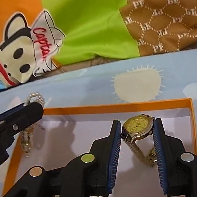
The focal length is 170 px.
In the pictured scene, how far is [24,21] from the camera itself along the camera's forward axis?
296 mm

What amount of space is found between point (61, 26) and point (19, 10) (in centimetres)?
10.1

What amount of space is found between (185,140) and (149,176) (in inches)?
1.90

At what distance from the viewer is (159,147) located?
8.1cm

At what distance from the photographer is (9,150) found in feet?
0.81

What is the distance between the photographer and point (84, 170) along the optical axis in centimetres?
7.1

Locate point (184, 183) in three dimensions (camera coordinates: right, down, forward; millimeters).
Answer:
(33, 36, 59)

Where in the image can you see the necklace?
(28, 141)

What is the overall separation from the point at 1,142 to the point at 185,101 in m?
0.16

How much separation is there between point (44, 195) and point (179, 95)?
0.17 metres

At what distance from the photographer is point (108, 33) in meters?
0.26

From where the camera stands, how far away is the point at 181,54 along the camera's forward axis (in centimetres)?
21.3

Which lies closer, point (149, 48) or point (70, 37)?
point (149, 48)

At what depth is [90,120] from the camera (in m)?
0.21

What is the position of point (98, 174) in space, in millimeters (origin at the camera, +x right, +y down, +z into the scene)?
(-1, 34, 73)

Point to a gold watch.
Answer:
[138,126]

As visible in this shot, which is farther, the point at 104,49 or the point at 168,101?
the point at 104,49

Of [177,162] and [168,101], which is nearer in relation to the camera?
[177,162]

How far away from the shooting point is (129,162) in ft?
0.53
